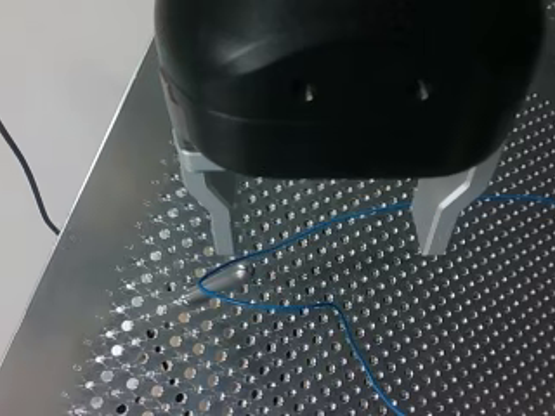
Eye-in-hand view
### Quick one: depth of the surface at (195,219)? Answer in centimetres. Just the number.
46.0

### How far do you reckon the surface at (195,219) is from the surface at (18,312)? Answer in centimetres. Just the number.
15.3

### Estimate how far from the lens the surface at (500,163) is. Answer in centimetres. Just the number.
60.5

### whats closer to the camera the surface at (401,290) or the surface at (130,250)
surface at (130,250)

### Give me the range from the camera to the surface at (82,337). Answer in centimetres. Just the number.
40.6

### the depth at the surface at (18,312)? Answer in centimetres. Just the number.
39.5

